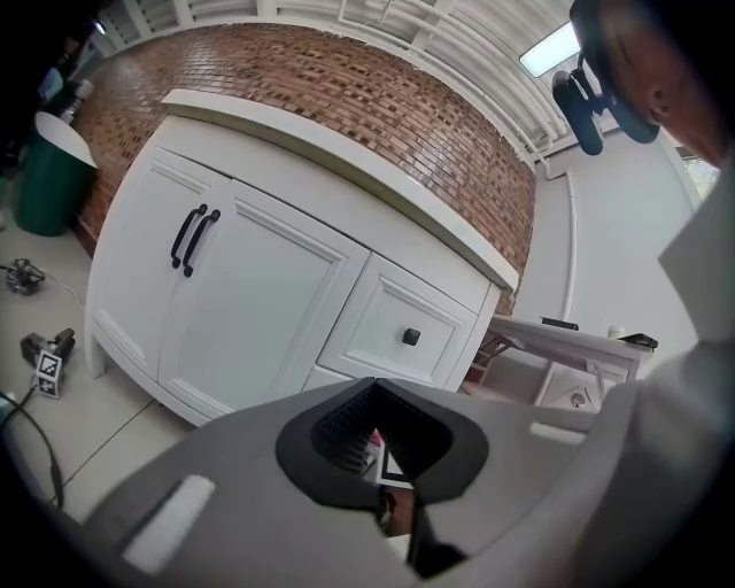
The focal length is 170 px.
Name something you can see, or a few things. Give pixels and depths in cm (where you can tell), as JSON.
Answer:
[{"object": "cabinet", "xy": [265, 288], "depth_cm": 26.4}, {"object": "green bin", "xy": [46, 173]}]

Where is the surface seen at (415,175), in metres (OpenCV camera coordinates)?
(0.243, -0.627, 0.798)

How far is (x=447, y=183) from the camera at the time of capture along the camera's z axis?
33.48 inches

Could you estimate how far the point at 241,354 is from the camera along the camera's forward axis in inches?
10.13

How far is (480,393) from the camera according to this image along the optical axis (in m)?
0.60

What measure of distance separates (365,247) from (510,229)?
130.8cm

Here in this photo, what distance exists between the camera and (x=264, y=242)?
10.15 inches

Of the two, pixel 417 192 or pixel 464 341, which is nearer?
pixel 417 192

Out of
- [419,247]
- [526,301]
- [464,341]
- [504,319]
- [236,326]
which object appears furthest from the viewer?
[526,301]

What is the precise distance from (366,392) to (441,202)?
1.084 ft

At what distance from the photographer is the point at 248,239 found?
0.25 meters

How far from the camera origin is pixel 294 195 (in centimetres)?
26.3

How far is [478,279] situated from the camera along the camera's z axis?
366 millimetres

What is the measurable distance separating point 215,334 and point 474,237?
0.53m

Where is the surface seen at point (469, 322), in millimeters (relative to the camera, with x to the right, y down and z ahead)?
(232, 67, 368)

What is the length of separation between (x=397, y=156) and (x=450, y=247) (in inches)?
29.70

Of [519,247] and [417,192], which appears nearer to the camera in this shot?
[417,192]

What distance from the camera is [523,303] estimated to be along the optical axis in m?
1.00
